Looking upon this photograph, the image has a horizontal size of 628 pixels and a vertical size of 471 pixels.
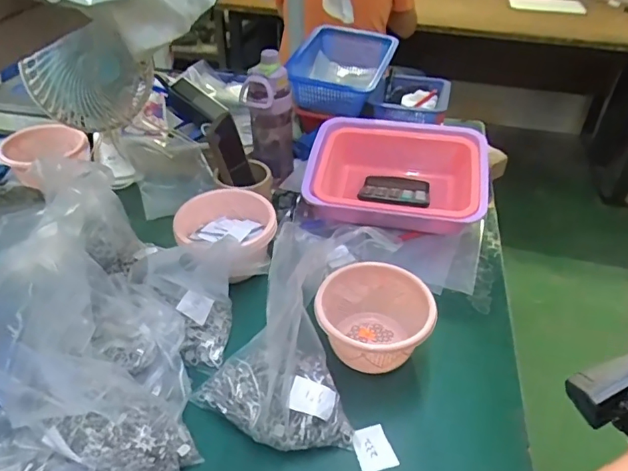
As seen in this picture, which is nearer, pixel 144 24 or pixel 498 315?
pixel 144 24

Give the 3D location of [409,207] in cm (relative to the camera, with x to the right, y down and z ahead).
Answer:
(15.7, -4.7, 82.0)

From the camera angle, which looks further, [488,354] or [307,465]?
[488,354]

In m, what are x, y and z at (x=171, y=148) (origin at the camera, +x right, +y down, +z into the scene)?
(-0.288, -0.176, 1.003)

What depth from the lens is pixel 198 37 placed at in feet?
8.063

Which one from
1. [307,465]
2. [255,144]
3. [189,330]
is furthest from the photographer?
[255,144]

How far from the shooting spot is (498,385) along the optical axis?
666mm

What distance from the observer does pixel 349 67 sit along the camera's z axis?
49.16 inches

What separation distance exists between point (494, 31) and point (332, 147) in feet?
5.976

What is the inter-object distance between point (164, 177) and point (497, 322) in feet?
2.232

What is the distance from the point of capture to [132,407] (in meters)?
0.505

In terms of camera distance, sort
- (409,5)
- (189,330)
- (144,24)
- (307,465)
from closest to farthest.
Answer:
(144,24) → (307,465) → (189,330) → (409,5)

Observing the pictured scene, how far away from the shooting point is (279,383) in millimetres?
605

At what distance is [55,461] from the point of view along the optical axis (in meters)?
0.475

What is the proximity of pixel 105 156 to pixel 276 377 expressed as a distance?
64.0cm

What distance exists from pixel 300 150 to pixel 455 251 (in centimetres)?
41.4

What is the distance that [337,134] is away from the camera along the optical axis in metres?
0.946

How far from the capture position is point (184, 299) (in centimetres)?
67.2

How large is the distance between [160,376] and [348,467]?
25.3 centimetres

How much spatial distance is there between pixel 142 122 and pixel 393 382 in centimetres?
73.2

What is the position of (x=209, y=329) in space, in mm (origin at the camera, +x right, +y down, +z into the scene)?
(-146, 131, 692)

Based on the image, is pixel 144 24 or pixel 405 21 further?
pixel 405 21

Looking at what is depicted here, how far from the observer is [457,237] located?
884 millimetres
